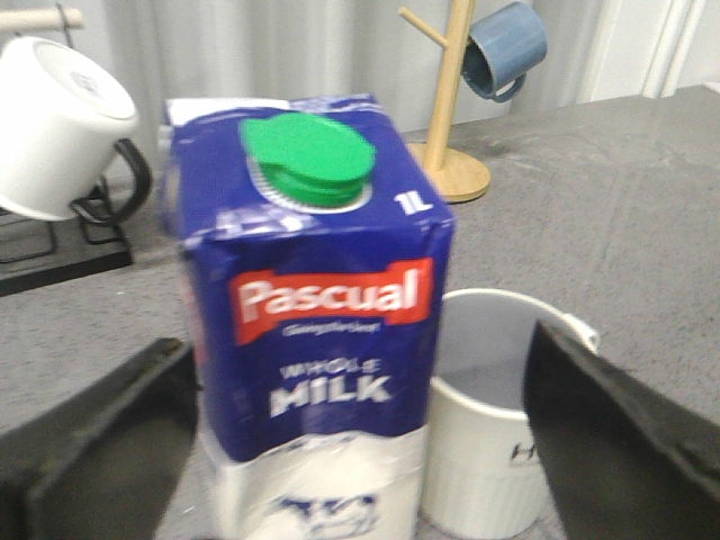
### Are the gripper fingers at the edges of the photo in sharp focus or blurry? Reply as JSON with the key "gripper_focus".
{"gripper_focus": "blurry"}

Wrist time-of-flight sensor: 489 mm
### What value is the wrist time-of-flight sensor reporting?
489 mm

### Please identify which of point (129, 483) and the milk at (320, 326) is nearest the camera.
point (129, 483)

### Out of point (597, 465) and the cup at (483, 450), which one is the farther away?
the cup at (483, 450)

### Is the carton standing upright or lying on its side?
Standing upright

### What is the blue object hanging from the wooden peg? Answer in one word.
Mug

